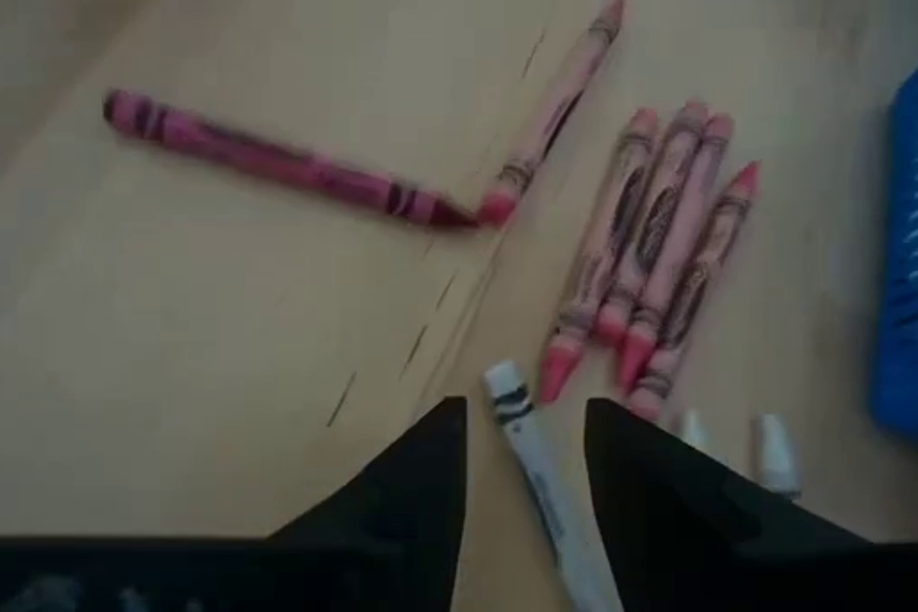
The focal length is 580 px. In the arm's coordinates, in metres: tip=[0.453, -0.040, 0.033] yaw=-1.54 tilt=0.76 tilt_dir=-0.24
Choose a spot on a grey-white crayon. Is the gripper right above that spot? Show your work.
Grey-white crayon: at (532, 471)
Going straight down, the gripper lands at: (492, 450)
Gap right in the image ≈ 0.009 m
Gap up in the image ≈ -0.005 m
Image right, in the arm's axes = (cos(yaw), sin(yaw)) = (cos(-1.54), sin(-1.54)) = (0.031, -1.000)
Image up, in the arm's axes = (-sin(yaw), cos(yaw)) = (1.000, 0.031)
Move = gap right · image right + gap up · image up = 0.009 · (0.031, -1.000) + (-0.005) · (1.000, 0.031) = (-0.005, -0.009) m
Goal = tip + move = (0.453, -0.040) + (-0.005, -0.009) = (0.448, -0.049) m
Distance to move = √((-0.005)² + (-0.009)²) = 0.010 m
Lined up (within 0.02 m)? 0.010 < 0.02, so yes
